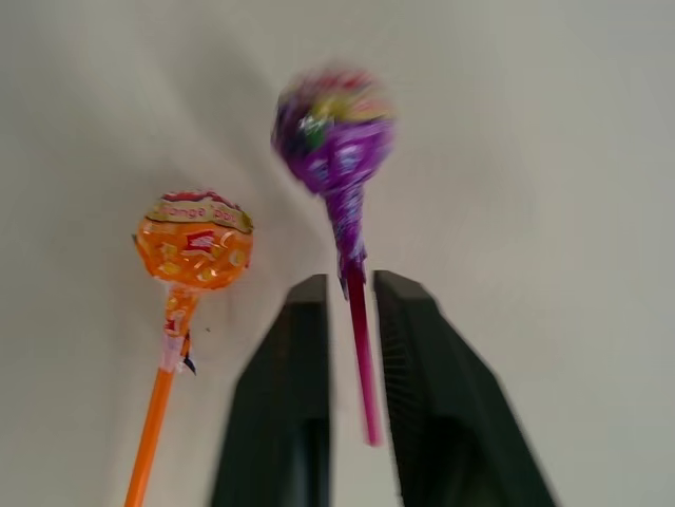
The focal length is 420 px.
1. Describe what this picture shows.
Two wrapped lollipops, one orange and one purple, are seen over a plain pale surface, with the dark jaws of a gripper around the stick of the purple one.
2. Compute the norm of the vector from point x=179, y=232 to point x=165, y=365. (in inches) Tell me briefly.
roughly 1.5 inches
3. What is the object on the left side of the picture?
An orange wrapped lollipop
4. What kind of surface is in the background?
A plain, pale grey-white surface
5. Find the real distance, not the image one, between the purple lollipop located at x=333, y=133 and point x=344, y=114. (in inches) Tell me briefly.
Just about 0.2 inches.
